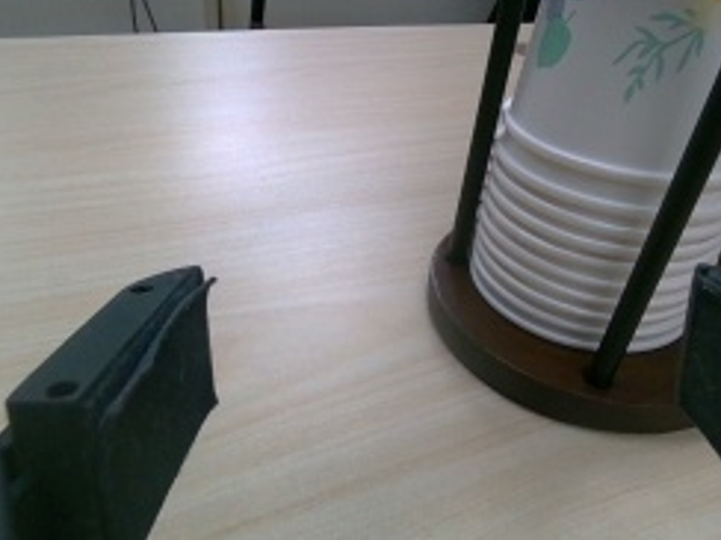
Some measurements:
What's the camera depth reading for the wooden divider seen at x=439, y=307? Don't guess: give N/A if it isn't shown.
N/A

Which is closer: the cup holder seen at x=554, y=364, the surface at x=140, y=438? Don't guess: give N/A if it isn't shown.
the surface at x=140, y=438

